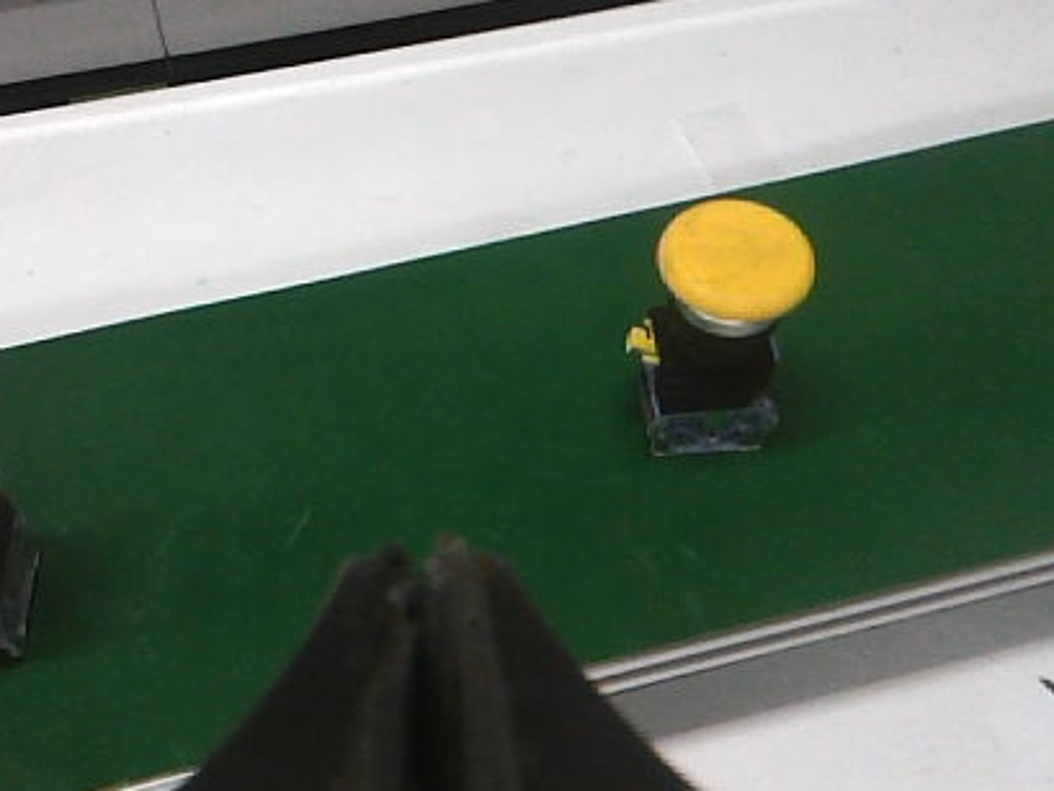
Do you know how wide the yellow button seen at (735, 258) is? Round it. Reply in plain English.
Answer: The estimated width of the yellow button seen at (735, 258) is 4 cm.
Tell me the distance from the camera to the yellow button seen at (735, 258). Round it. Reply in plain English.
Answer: Measured from the camera, the yellow button seen at (735, 258) is 32 cm away.
